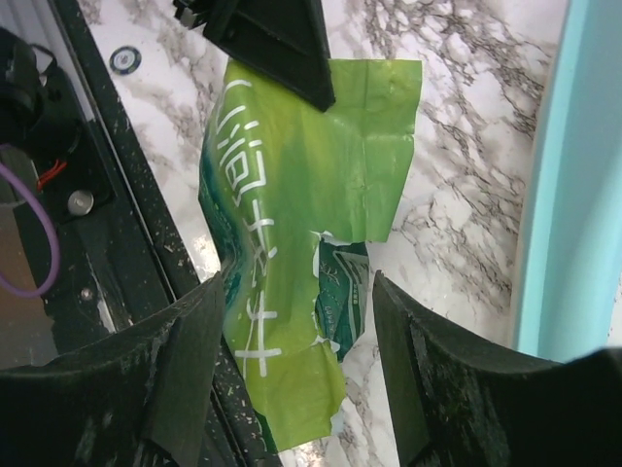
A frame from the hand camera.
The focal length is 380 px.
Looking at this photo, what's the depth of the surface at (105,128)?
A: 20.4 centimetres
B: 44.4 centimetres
B
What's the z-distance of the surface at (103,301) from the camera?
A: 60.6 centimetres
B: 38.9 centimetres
B
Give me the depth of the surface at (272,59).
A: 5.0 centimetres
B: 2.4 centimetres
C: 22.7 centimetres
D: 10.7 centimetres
C
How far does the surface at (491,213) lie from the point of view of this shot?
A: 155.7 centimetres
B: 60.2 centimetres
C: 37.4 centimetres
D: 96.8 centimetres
C
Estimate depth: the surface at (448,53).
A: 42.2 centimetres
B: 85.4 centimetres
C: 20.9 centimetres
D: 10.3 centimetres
A
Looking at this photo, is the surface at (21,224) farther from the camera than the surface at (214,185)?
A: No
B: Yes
B
